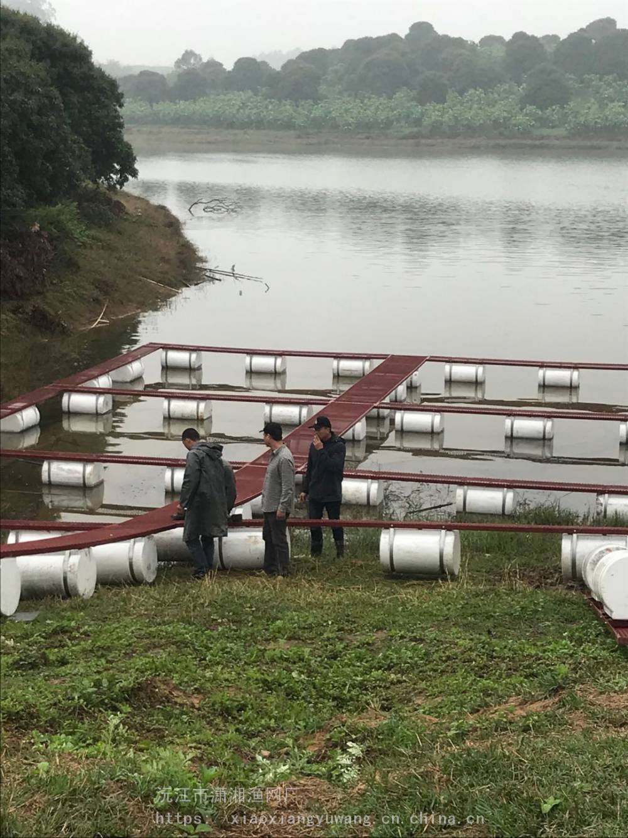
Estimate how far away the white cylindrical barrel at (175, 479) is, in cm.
1620.3
